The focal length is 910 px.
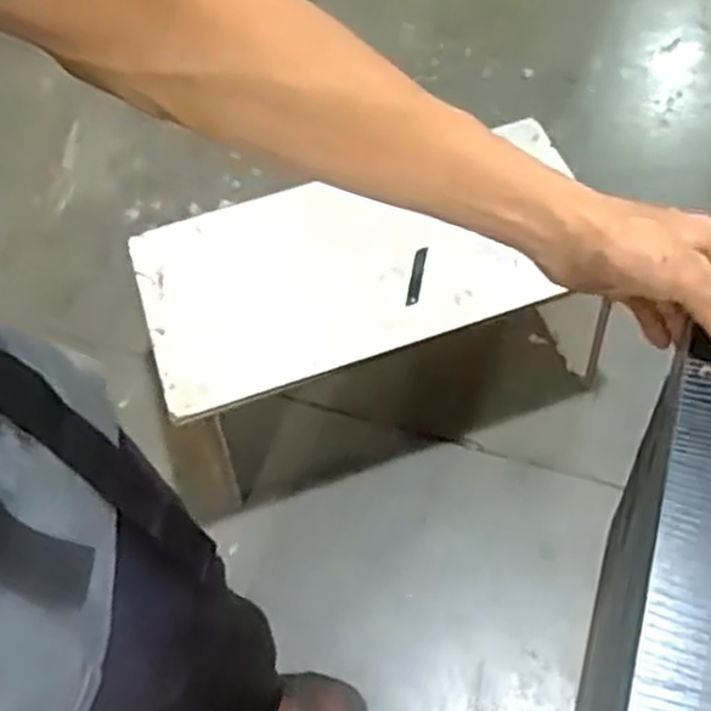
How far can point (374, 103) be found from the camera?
0.417 meters

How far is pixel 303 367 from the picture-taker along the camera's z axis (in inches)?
47.42

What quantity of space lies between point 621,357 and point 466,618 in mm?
462

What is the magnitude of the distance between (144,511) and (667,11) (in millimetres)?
1895

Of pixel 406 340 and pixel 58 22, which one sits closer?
pixel 58 22

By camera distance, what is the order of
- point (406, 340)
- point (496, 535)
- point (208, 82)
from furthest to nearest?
point (496, 535)
point (406, 340)
point (208, 82)

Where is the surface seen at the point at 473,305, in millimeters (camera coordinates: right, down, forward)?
(163, -69, 1250)

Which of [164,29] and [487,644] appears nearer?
[164,29]

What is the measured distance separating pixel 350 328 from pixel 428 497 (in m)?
0.346

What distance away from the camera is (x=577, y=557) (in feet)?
4.391

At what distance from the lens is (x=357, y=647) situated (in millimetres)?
1318

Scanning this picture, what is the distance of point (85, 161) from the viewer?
74.42 inches

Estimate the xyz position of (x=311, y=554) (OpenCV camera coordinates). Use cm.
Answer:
(-6.5, 30.0, 139.2)

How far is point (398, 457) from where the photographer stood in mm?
1460

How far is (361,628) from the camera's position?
133.3 centimetres

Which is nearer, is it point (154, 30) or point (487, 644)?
point (154, 30)

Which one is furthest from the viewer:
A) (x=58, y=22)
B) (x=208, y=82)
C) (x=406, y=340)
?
(x=406, y=340)

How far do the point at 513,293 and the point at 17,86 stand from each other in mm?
1196

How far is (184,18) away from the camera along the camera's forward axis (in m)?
0.370

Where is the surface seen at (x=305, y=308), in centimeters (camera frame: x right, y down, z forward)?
(-6.9, -6.6, 126.7)

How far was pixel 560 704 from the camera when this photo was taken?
1237 millimetres

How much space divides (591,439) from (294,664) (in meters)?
0.577

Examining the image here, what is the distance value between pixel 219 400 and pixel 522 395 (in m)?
0.563
